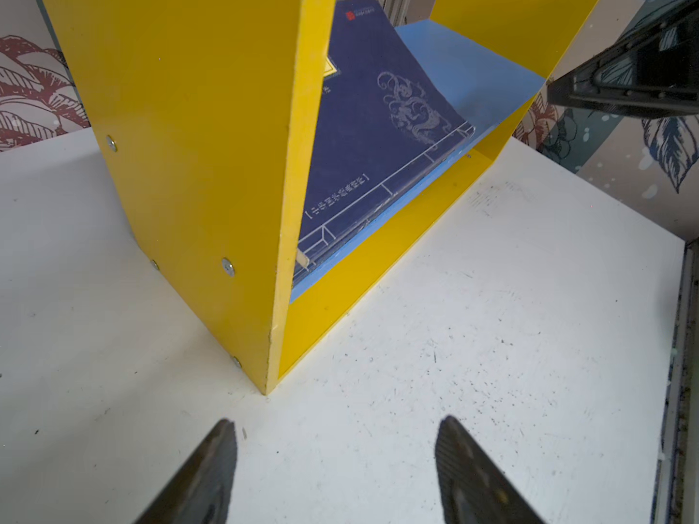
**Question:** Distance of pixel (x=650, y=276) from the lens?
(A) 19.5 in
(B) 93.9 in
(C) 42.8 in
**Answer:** (A) 19.5 in

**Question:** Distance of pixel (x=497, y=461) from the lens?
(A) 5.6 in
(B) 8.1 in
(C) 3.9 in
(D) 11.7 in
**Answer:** (D) 11.7 in

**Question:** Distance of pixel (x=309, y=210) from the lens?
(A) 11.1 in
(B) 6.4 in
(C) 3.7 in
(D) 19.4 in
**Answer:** (B) 6.4 in

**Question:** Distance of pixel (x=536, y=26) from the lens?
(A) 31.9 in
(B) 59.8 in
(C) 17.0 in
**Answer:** (C) 17.0 in

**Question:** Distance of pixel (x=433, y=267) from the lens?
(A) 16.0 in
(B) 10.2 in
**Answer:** (A) 16.0 in

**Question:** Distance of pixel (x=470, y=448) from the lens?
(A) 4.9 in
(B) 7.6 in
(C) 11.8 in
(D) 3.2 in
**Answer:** (D) 3.2 in

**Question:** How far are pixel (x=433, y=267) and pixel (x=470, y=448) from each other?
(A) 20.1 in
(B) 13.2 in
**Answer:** (B) 13.2 in

